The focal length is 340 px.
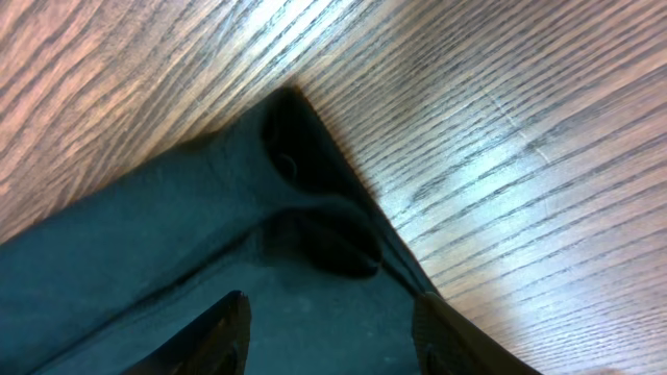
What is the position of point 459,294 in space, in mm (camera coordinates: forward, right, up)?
(166, 63, -53)

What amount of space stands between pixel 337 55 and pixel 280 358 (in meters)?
0.19

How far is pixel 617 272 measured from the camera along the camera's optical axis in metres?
0.15

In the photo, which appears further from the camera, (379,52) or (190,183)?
(190,183)

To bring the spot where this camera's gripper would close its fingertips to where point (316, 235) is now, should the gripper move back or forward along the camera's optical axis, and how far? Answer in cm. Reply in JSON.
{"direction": "forward", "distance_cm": 6.0}

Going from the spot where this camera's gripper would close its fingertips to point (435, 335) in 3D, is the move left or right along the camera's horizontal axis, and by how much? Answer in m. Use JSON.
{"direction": "right", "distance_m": 0.025}

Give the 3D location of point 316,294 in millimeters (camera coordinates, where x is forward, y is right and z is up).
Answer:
(176, -7, -56)

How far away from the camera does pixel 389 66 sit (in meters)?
0.11

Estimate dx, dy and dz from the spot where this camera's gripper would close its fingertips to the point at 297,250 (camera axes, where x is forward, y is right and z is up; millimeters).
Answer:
(67, -16, 4)

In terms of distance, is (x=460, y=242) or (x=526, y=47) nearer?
(x=526, y=47)

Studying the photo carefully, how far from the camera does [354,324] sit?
0.610 feet

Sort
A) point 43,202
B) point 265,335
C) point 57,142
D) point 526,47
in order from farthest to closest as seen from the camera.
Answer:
point 265,335 → point 43,202 → point 57,142 → point 526,47

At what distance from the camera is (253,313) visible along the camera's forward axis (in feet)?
0.62

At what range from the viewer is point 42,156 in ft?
0.50

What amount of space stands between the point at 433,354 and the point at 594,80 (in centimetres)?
9.9

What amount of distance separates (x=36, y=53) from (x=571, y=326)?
0.27 metres

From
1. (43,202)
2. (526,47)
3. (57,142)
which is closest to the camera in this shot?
(526,47)

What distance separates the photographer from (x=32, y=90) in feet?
0.44

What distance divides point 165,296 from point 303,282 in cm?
8.2

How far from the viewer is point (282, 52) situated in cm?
11.5

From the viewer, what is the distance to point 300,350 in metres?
0.20

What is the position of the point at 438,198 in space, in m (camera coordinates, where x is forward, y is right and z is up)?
(0.138, 0.044, -0.005)

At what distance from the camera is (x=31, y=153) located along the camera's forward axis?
0.499 ft

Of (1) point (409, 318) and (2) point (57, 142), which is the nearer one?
(2) point (57, 142)

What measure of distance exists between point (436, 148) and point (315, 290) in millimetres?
96

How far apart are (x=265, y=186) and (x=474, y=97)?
0.286 feet

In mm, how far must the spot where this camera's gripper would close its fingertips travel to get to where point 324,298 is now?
86
